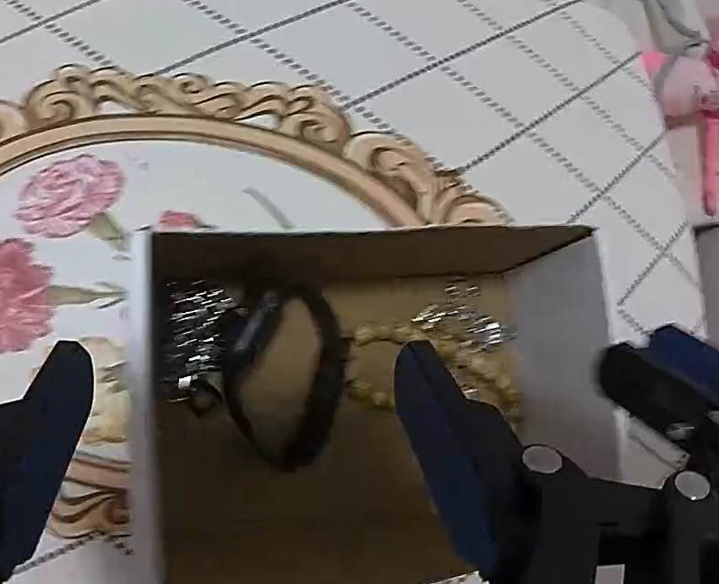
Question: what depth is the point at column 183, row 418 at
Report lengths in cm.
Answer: Around 21.4 cm

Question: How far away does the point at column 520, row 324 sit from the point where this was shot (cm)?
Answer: Around 26.6 cm

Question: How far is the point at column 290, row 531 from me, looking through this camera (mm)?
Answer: Around 222 mm

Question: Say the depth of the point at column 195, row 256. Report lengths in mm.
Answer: Around 181 mm

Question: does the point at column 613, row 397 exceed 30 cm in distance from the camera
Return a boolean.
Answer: False

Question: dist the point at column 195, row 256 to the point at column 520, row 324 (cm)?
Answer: Around 16.1 cm

